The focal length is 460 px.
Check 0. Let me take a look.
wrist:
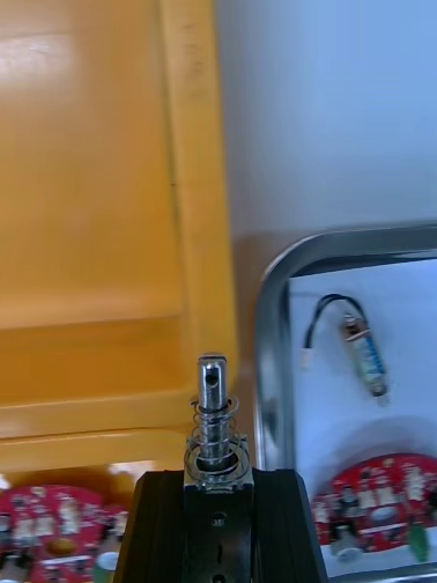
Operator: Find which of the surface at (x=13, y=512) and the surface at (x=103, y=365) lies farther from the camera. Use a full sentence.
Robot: Between the surface at (x=13, y=512) and the surface at (x=103, y=365), the object deeper in the scene is the surface at (x=13, y=512).
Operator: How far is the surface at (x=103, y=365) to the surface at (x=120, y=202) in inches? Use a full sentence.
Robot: Going straight from the surface at (x=103, y=365) to the surface at (x=120, y=202) covers 3.0 inches.
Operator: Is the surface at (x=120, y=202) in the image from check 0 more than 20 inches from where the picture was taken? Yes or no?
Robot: no
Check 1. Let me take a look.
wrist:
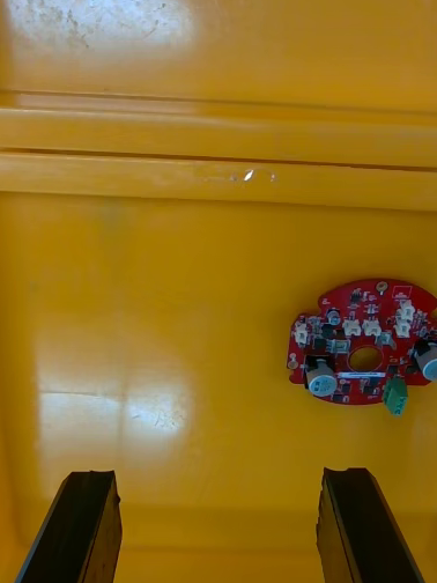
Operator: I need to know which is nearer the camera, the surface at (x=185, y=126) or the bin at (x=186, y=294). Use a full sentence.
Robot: Of the bin at (x=186, y=294) and the surface at (x=185, y=126), the one nearer the lens is the surface at (x=185, y=126).
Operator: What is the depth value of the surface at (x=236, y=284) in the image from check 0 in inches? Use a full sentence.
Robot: The surface at (x=236, y=284) in the image from check 0 appears at a camera distance of 9.2 inches.
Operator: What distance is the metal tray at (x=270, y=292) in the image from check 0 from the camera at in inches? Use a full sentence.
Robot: The metal tray at (x=270, y=292) in the image from check 0 lies at roughly 8.1 inches from the camera.
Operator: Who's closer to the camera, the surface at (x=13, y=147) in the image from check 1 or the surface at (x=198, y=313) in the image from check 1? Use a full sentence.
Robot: For the surface at (x=13, y=147) in the image from check 1 versus the surface at (x=198, y=313) in the image from check 1, closer to the camera is the surface at (x=13, y=147) in the image from check 1.
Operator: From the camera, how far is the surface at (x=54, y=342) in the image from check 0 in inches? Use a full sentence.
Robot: Looking through the camera, the surface at (x=54, y=342) in the image from check 0 is about 8.9 inches away.
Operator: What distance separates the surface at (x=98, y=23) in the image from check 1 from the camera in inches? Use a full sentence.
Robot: Along the camera's viewing axis, the surface at (x=98, y=23) in the image from check 1 is 8.1 inches out.
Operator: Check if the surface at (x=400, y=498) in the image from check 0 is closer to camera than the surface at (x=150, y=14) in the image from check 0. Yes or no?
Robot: no
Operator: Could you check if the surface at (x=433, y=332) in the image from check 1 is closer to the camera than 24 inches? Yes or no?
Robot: yes
